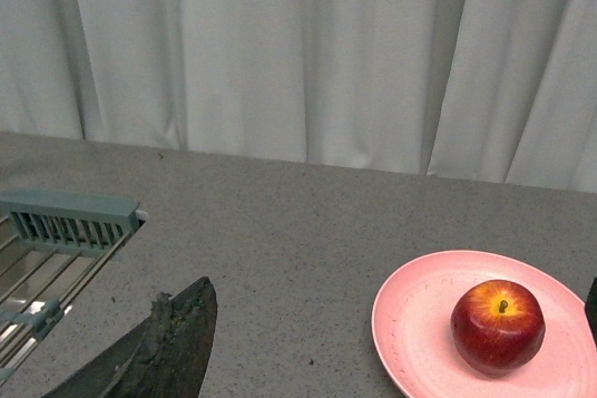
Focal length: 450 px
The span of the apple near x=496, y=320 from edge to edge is 82 millimeters.
